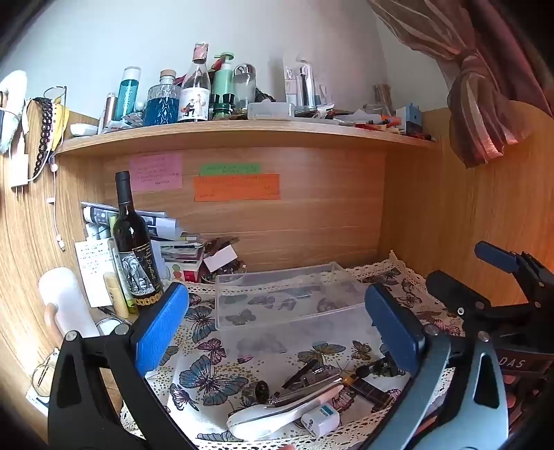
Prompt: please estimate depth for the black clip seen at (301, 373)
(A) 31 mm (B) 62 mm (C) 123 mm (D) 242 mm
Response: D

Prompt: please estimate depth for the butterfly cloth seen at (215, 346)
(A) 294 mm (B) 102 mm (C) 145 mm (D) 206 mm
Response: A

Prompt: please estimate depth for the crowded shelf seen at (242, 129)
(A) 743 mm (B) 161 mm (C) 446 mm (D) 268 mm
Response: D

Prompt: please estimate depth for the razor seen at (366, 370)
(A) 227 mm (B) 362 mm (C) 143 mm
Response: A

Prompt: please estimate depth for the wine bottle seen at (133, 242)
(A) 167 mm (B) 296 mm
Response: B

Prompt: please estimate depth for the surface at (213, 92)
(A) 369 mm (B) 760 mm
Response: A

